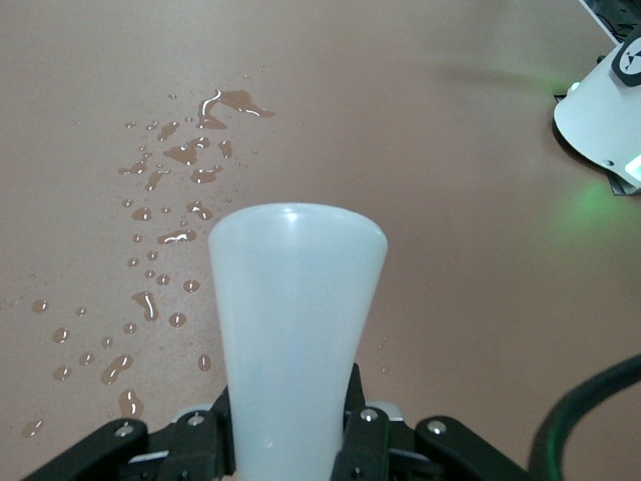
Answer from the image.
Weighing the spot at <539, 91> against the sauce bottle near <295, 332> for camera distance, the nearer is the sauce bottle near <295, 332>.
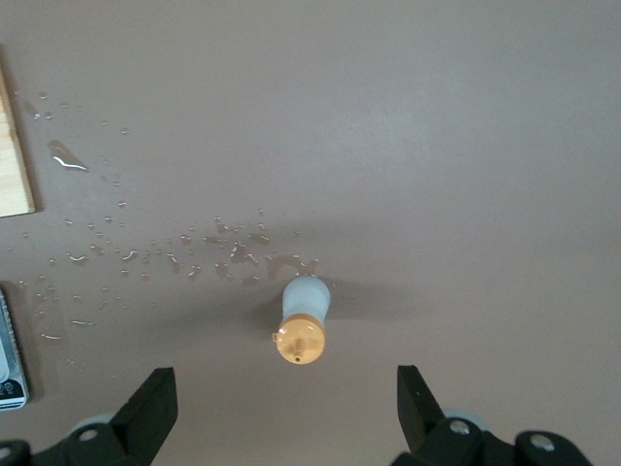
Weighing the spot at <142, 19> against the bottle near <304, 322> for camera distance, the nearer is the bottle near <304, 322>.
